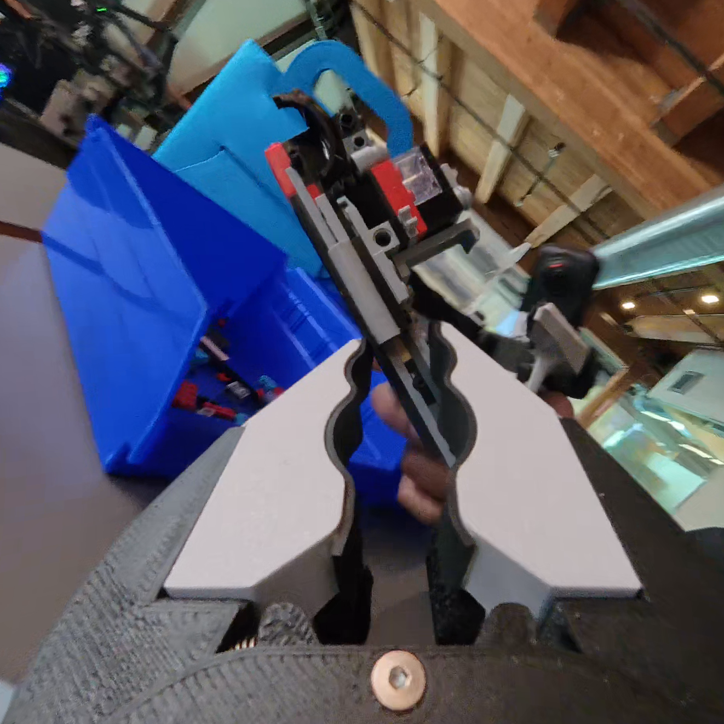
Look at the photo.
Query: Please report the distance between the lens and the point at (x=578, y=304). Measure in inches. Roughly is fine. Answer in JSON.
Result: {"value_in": 11}
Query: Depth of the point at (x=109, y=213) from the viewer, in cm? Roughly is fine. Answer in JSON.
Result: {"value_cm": 30}
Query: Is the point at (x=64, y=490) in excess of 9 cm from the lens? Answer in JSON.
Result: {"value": true}
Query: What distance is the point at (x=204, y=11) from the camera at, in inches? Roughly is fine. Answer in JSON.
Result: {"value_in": 185}
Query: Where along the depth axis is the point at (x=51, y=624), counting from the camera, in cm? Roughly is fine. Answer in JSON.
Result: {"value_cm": 16}
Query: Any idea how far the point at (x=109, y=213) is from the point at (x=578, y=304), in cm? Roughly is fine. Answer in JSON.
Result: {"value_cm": 31}
